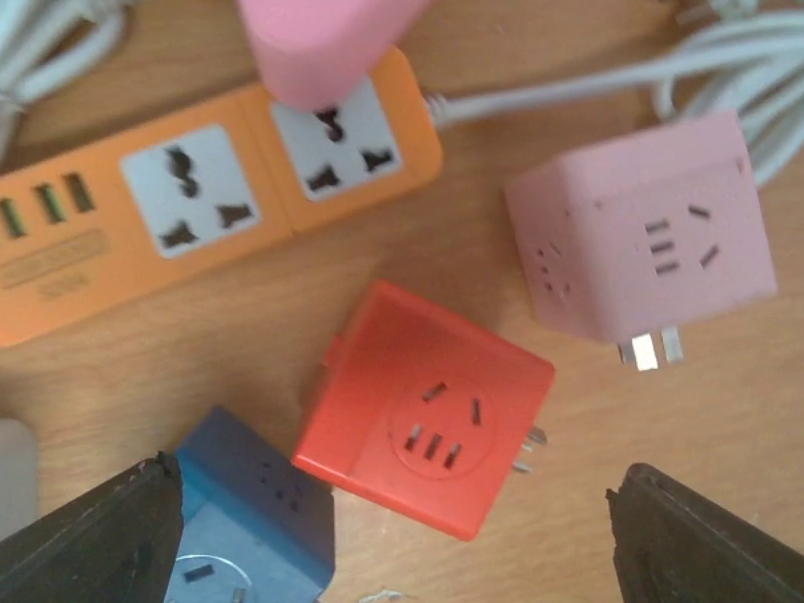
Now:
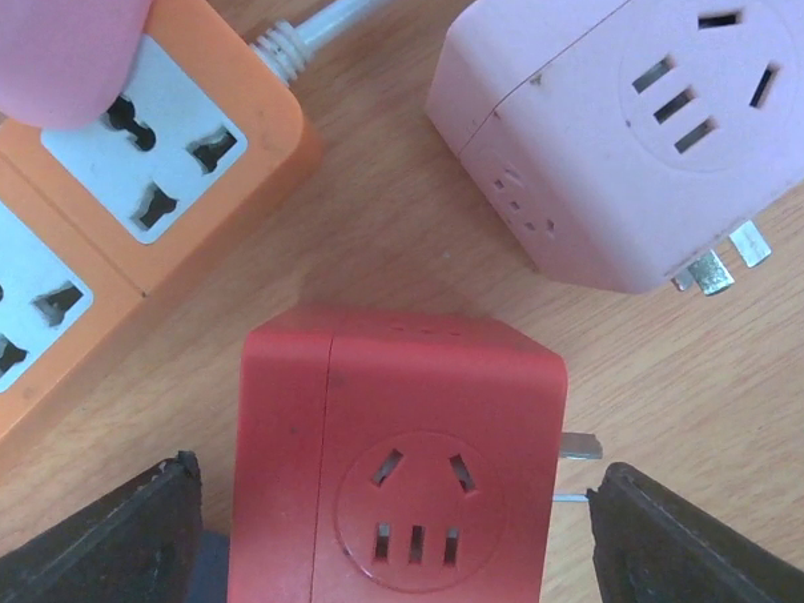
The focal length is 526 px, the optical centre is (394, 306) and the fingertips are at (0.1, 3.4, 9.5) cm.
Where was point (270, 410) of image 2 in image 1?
[381, 331]
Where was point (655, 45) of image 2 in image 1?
[663, 211]
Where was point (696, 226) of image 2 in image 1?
[651, 318]
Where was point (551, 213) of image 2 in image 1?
[572, 282]
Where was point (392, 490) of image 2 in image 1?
[432, 407]
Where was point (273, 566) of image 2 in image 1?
[340, 429]
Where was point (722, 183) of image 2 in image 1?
[672, 299]
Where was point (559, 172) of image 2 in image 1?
[591, 259]
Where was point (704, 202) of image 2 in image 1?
[660, 306]
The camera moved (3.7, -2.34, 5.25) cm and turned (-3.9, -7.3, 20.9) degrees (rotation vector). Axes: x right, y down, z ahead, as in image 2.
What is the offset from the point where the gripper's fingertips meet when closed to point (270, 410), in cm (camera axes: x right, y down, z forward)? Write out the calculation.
Same point in image 1: (381, 331)
Lens distortion: small
Corrected for the turn = (381, 331) rotated by (3.9, 7.3, -20.9) degrees = (450, 287)
Disparity in x = 450 − 270 = 180 px
Pixels from centre = 450 − 394 = 56 px
Depth = (focal length × move right − pixels from centre × move ahead) ÷ disparity = (526 × 3.7 − 56 × 5.25) ÷ 180 = (1946.2 − 294) ÷ 180 = 1652.2 ÷ 180 = 9.2 cm
Right of the camera = (x − centre x) × depth ÷ focal length = (270 − 394) × 9.2 ÷ 526 = -2.2 cm
Down from the camera = (y − centre y) × depth ÷ focal length = (410 − 306) × 9.2 ÷ 526 = 1.8 cm
Offset = (right, down, depth) − fingertips = (-2.2, 1.8, 9.2) − (0.1, 3.4, 9.5) = (-2.3, -1.6, -0.3) cm
Between the fingers? maybe
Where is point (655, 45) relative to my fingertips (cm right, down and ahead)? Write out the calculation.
Same point in image 1: (663, 211)
Lens distortion: small
Corrected for the turn = (663, 211) rotated by (3.9, 7.3, -20.9) degrees = (694, 54)
Disparity in x = 694 − 655 = 39 px
Pixels from centre = 694 − 394 = 300 px
Depth = (focal length × move right − pixels from centre × move ahead) ÷ disparity = (526 × 3.7 − 300 × 5.25) ÷ 39 = (1946.2 − 1575) ÷ 39 = 371.2 ÷ 39 = 9.5 cm
Right of the camera = (x − centre x) × depth ÷ focal length = (655 − 394) × 9.5 ÷ 526 = 4.7 cm
Down from the camera = (y − centre y) × depth ÷ focal length = (45 − 306) × 9.5 ÷ 526 = -4.7 cm
Offset = (right, down, depth) − fingertips = (4.7, -4.7, 9.5) − (0.1, 3.4, 9.5) = (4.6, -8.1, 0.0) cm
Between the fingers? no
